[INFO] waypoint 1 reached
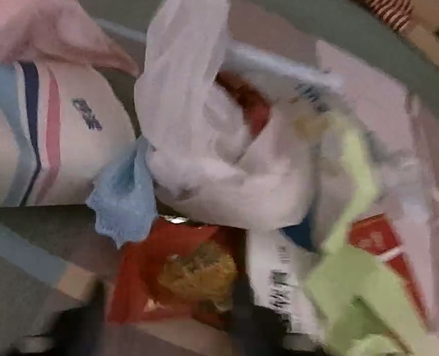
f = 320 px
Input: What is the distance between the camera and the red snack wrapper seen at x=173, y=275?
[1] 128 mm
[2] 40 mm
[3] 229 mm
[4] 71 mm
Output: 1
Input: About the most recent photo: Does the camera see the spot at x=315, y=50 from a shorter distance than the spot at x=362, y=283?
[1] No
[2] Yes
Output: 1
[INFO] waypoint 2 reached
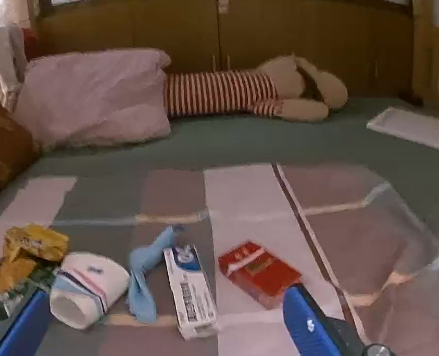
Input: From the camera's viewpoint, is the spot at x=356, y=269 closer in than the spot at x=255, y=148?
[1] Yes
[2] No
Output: 1
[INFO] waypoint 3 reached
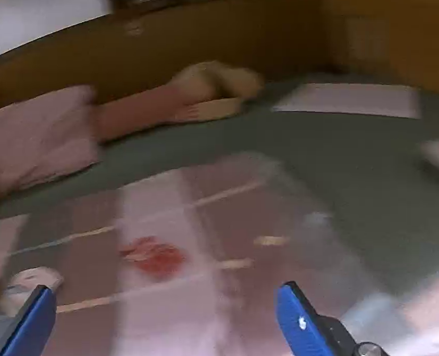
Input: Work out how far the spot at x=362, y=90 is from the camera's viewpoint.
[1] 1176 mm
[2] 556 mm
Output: 1
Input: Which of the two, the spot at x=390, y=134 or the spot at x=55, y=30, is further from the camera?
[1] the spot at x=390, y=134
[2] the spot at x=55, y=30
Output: 2
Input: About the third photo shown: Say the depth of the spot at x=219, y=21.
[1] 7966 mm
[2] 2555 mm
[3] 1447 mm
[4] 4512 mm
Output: 3
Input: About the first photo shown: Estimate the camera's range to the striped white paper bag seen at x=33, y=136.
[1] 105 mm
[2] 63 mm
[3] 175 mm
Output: 1
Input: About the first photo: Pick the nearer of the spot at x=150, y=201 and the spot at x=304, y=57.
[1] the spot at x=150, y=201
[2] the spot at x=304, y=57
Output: 1
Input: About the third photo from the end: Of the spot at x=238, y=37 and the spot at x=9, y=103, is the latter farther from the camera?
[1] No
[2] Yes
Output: 1
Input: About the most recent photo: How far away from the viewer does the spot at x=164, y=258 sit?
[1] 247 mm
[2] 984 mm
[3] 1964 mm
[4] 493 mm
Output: 4
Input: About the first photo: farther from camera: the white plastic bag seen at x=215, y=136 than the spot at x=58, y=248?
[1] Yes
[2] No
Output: 2
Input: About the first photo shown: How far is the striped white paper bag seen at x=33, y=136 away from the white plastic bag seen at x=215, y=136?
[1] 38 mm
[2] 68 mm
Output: 2
